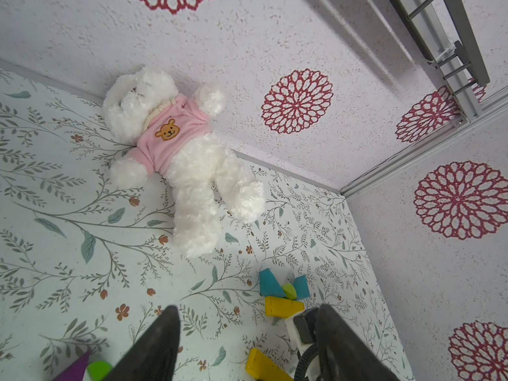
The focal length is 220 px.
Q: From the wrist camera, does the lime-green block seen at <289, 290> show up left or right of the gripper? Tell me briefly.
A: right
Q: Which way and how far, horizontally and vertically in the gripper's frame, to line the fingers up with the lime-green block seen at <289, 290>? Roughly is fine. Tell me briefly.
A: Move 3 inches right and 10 inches down.
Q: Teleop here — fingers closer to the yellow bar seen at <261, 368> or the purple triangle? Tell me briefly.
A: the purple triangle
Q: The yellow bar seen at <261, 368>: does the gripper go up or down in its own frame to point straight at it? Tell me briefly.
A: The gripper should go down.
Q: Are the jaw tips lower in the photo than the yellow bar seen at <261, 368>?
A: No.
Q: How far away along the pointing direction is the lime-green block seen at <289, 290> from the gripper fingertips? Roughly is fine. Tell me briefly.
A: Approx. 9 inches.
